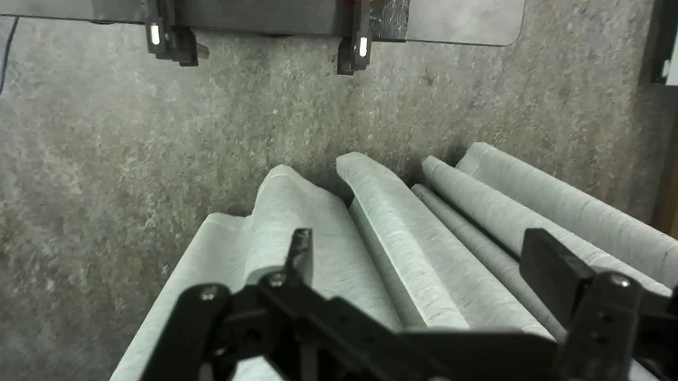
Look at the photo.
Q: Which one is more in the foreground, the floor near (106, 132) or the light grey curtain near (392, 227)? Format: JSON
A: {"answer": "light grey curtain"}
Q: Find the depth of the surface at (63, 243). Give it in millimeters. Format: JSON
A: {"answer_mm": 1235}
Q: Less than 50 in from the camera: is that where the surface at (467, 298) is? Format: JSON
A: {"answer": true}
